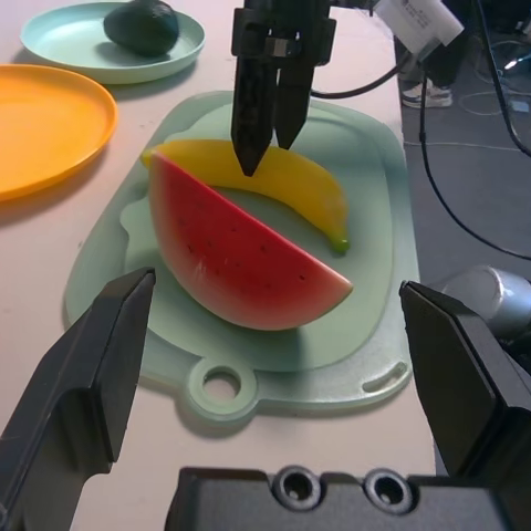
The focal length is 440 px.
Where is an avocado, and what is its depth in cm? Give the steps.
Location: (144, 27)
Opposite edges: (104, 28), (178, 28)
Size in pixels = 178 - 104 = 74 px
Real size: about 8.3 cm
Distance from the camera = focal length * real size / size in pixels = 440 * 8.3 / 74 = 49.4 cm
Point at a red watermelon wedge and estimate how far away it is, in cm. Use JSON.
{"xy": [252, 277], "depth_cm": 22.5}
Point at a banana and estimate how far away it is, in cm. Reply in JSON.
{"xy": [287, 177], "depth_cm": 33.0}
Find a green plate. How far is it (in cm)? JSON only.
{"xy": [68, 38], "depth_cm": 50.4}
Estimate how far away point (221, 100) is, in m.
0.44
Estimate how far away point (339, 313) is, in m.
0.27
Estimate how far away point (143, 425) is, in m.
0.22
